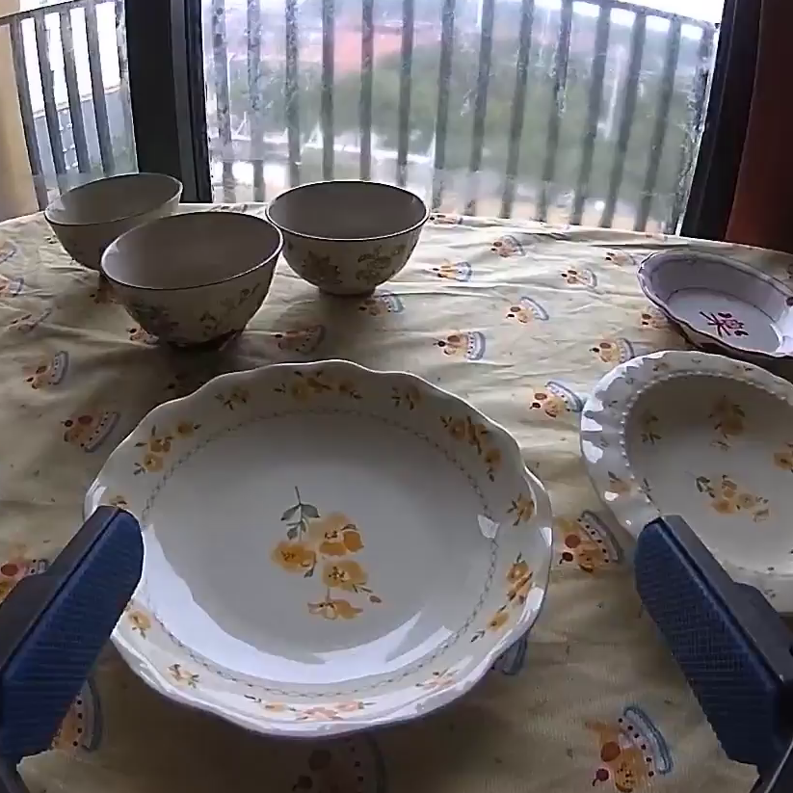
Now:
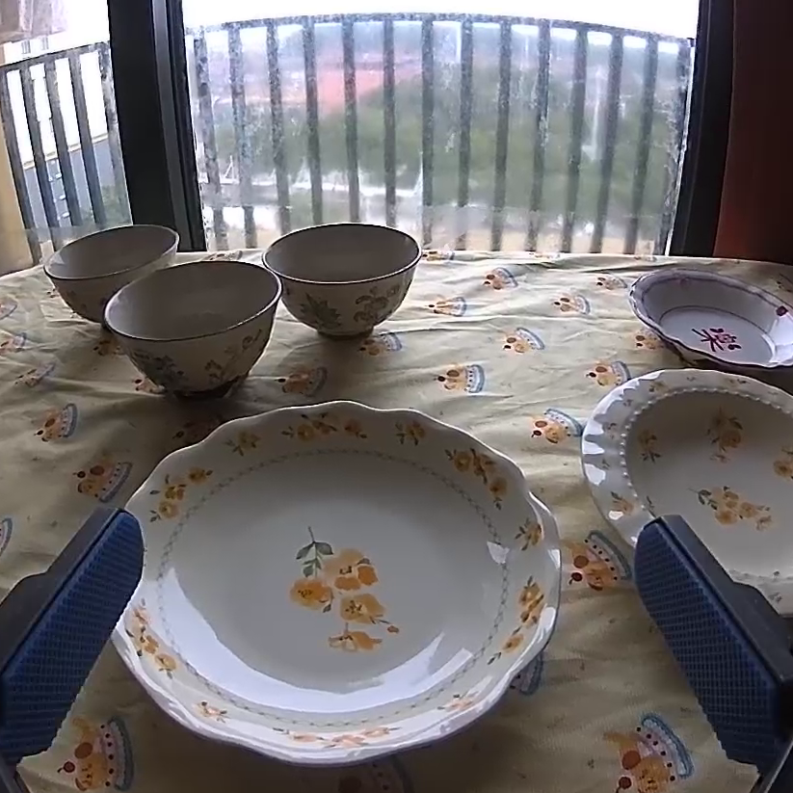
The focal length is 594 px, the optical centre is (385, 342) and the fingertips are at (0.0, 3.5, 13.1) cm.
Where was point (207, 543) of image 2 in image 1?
[191, 499]
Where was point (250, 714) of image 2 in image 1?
[222, 680]
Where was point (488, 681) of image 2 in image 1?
[469, 660]
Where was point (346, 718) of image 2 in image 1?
[320, 689]
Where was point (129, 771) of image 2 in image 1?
[97, 732]
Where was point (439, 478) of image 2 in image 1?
[432, 445]
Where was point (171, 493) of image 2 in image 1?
[157, 446]
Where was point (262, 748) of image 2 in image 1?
[233, 716]
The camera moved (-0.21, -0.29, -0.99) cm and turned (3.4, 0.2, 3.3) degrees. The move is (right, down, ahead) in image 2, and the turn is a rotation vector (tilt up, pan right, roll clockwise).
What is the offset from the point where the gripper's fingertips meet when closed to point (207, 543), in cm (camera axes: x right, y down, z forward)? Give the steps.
In image 1: (191, 499)
Lens distortion: significant, but it mostly cancels in the depth
With the camera's turn undone = (191, 499) rotated by (-3.4, -0.2, -3.3) degrees = (196, 549)
Disparity in x = 196 - 207 = -11 px
Pixels from centre = 196 - 385 = -189 px
Depth = (focal length * move right - pixels from centre * move ahead) / disparity = (594 * (-0.21) - (-189) * (-0.99)) / (-11) = (-124.74 - 187.11) / (-11) = -311.85 / (-11) = 28.4 cm
Right of the camera ~ -9.1 cm
Down from the camera ~ 10.4 cm
From the fingertips = (right, down, depth) - fingertips = (-9.1, 10.4, 28.4) - (0.0, 3.5, 13.1) = (-9.1, 6.9, 15.3) cm
Between the fingers? no
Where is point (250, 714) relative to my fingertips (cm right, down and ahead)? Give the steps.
In image 1: (222, 680)
Lens distortion: too large to triangulate
Depth ~ 19.9 cm
Right of the camera ~ -5.4 cm
Down from the camera ~ 14.9 cm
From the fingertips = (right, down, depth) - fingertips = (-5.4, 14.9, 19.9) - (0.0, 3.5, 13.1) = (-5.4, 11.4, 6.8) cm
Between the fingers? no
